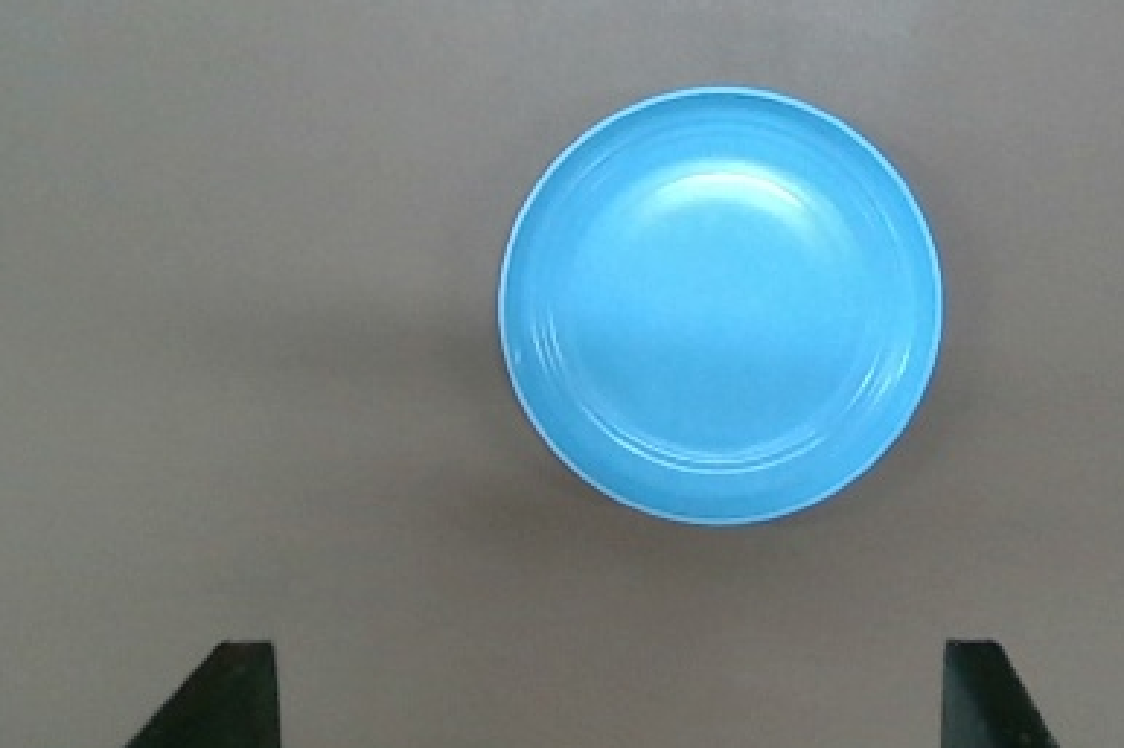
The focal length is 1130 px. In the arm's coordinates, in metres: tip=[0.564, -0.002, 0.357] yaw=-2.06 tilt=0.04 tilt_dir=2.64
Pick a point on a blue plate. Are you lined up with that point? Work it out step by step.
Blue plate: pixel (717, 272)
Going straight down, the gripper lands at: (663, 274)
Offset right in the image ≈ 0.025 m
Offset up in the image ≈ 0.001 m
Image right, in the arm's axes = (cos(yaw), sin(yaw)) = (cos(-2.06), sin(-2.06)) = (-0.470, -0.883)
Image up, in the arm's axes = (-sin(yaw), cos(yaw)) = (0.883, -0.470)
Move = offset right × image right + offset up × image up = 0.025 × (-0.470, -0.883) + 0.001 × (0.883, -0.470) = (-0.011, -0.023) m
Goal = tip + move = (0.564, -0.002) + (-0.011, -0.023) = (0.553, -0.025) m
Distance to move = √((-0.011)² + (-0.023)²) = 0.025 m
Lined up (within 0.02 m)? 0.025 ≥ 0.02, so no
